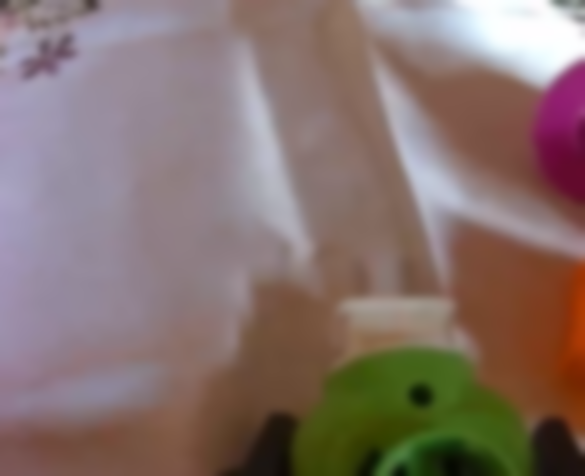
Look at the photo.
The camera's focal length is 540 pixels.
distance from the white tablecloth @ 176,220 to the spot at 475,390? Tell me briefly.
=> Estimated: 10.0 cm.
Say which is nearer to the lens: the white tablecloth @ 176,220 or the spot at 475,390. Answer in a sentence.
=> It looks like the spot at 475,390 is nearer.
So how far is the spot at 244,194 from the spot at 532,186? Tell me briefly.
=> approx 9.5 cm
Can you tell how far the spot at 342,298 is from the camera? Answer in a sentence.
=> I'd estimate 14.3 cm.
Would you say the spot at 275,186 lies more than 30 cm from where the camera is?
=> no
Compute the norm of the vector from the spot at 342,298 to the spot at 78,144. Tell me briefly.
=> 10.9 cm
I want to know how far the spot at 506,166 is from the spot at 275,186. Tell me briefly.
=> Roughly 7.8 cm in a straight line.
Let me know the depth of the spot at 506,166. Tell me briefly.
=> 17.2 cm.
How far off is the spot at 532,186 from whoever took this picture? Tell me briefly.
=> Approximately 16.8 cm.
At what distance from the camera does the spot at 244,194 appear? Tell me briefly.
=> Somewhere near 16.4 cm.
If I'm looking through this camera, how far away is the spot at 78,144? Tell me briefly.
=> Roughly 17.8 cm from the viewpoint.
